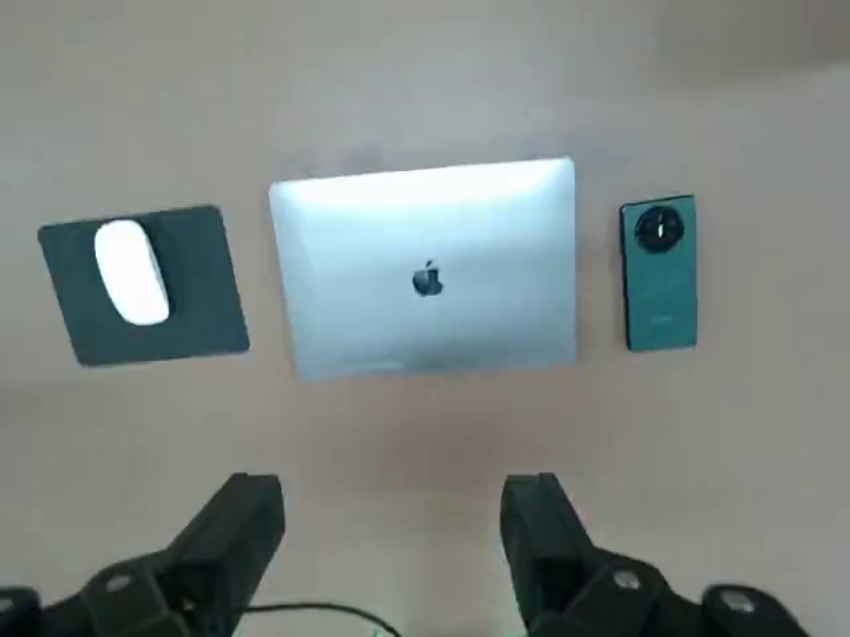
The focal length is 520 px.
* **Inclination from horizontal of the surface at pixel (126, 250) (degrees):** 3
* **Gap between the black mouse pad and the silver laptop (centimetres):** 5.3
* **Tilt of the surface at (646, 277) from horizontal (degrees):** 1
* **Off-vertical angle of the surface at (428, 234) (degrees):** 90
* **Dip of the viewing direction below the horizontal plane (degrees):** 75
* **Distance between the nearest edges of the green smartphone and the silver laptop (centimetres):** 4.5
